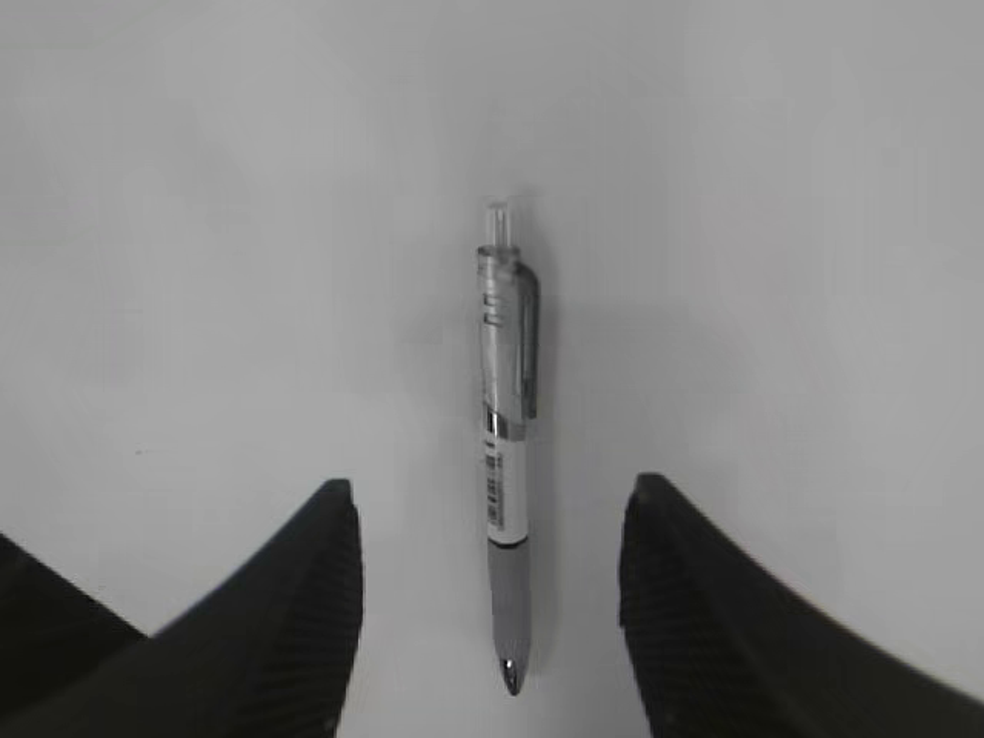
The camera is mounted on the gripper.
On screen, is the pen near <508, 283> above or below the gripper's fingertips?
Above
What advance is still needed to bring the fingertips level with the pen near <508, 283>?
Approximately 81 mm
